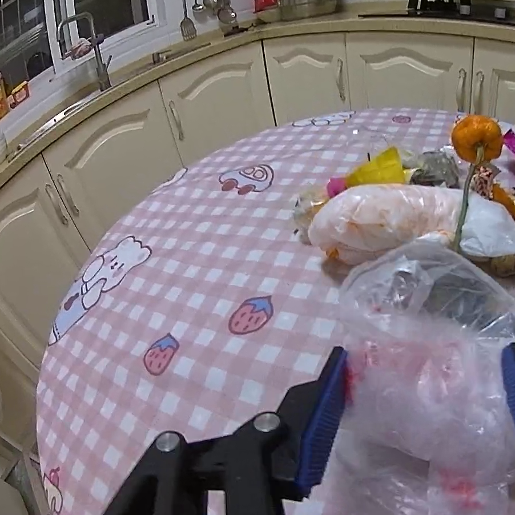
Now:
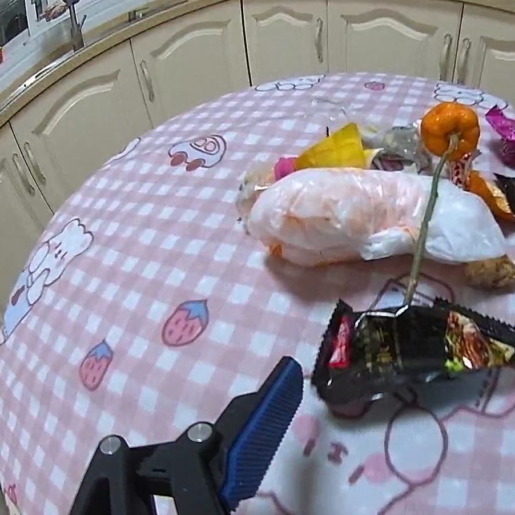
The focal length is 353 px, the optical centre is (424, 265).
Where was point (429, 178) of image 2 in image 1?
[460, 191]
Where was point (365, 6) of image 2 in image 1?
[382, 46]
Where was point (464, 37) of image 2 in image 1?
[477, 70]
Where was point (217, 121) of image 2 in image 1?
[261, 153]
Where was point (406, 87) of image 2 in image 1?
[430, 119]
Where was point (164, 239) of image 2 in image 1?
[224, 250]
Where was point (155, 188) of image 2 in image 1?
[209, 209]
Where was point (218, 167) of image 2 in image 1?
[268, 191]
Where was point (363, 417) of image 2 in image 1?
hidden
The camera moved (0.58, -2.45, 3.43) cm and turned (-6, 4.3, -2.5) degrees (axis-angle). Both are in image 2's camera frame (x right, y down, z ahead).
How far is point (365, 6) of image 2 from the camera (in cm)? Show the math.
In image 1: (382, 46)
Lens distortion: too large to triangulate
Estimated depth ≈ 72.6 cm
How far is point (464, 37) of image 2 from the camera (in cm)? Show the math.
In image 1: (477, 70)
Lens distortion: too large to triangulate
Estimated depth ≈ 69.3 cm
